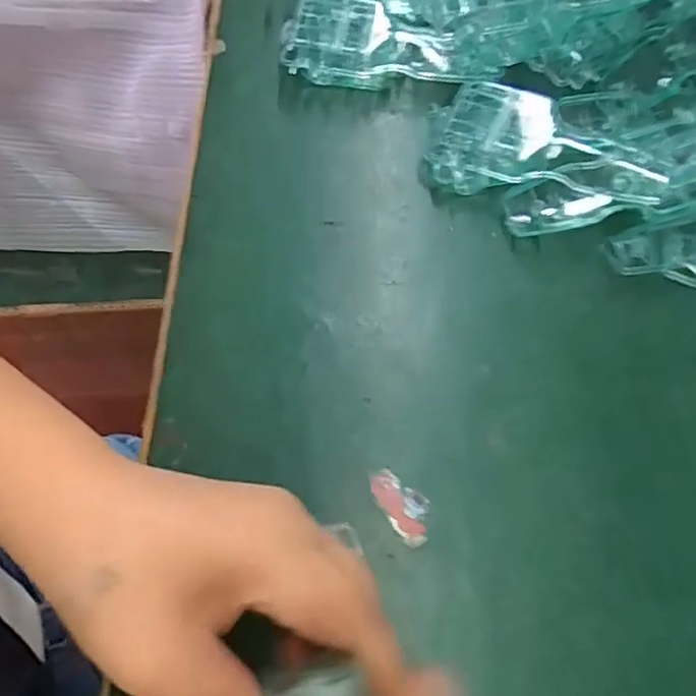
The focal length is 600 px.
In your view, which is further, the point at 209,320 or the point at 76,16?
the point at 76,16

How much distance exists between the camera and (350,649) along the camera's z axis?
17.4cm

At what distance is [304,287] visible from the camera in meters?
0.317

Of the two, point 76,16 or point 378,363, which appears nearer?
point 378,363

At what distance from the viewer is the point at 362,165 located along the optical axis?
1.159ft

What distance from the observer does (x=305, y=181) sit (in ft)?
1.142

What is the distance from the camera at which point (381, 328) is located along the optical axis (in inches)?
12.26

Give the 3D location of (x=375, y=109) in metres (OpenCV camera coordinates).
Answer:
(0.018, -0.149, 0.375)

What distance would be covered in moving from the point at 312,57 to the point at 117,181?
32.9 centimetres

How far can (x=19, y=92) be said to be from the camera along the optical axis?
1.920 feet

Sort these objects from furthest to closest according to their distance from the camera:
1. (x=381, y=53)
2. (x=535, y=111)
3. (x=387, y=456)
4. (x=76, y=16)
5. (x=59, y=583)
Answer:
(x=76, y=16) → (x=381, y=53) → (x=535, y=111) → (x=387, y=456) → (x=59, y=583)

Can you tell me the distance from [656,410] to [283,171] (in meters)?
0.241

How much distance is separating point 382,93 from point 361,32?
0.037 m

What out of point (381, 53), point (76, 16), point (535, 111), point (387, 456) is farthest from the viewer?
point (76, 16)

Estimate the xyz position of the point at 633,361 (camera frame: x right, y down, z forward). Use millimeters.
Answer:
(147, 7, 308)

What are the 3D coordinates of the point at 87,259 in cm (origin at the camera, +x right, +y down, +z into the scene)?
(-27.2, -9.2, 62.5)

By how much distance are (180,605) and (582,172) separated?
0.291 meters

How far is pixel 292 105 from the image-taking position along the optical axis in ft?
1.217

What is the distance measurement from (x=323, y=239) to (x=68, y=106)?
0.405 m

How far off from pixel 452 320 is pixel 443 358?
22 mm

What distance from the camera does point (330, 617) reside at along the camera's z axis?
17.5 cm

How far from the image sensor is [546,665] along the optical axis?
25.2 centimetres

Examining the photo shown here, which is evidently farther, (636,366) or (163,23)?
(163,23)
